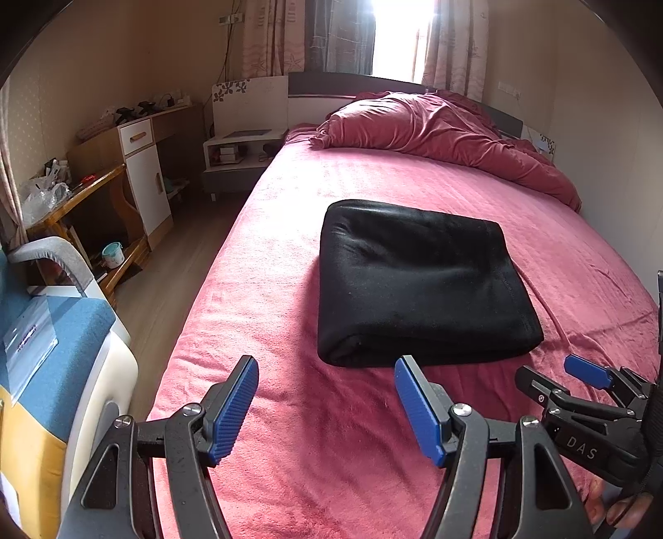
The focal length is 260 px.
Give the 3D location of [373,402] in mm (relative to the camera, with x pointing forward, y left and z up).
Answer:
(227, -46, -110)

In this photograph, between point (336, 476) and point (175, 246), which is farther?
point (175, 246)

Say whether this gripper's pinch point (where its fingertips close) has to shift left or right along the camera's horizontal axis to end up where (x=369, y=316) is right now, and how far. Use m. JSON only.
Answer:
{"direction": "right", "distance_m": 0.040}

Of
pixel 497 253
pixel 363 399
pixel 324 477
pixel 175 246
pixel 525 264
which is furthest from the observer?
pixel 175 246

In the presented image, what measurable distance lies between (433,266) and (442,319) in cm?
8.3

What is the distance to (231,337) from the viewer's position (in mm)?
278

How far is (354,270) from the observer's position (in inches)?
10.68

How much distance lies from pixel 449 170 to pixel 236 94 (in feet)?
4.712

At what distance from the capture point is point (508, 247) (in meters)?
0.445

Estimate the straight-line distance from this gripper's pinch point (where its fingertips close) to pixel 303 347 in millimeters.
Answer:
146

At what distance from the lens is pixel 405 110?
90.0 centimetres

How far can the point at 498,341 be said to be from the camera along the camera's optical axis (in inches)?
8.52

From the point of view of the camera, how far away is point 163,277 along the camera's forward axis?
1003mm

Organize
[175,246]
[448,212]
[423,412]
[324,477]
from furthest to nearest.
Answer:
[175,246] → [448,212] → [324,477] → [423,412]

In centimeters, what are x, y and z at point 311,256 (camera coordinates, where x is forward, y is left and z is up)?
(39.5, 2.2, 5.1)

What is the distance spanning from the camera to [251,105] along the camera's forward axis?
1343 mm

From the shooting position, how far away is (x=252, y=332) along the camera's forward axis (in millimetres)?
285

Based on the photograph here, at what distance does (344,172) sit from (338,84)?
3.709 ft

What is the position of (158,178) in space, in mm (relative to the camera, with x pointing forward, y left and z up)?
(1103, 932, 615)

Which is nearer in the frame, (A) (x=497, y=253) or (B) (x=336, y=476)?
(B) (x=336, y=476)

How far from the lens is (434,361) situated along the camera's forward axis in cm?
24.1

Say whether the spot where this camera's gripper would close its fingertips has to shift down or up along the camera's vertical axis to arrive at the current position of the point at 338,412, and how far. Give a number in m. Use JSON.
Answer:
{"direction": "down", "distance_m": 0.081}

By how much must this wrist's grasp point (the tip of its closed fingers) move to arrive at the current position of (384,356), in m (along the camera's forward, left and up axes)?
(0.103, -0.056, -0.030)

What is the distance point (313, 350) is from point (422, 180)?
0.660 metres

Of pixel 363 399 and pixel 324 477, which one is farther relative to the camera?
pixel 363 399

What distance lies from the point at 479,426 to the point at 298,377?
0.202m

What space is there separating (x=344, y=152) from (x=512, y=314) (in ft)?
2.887
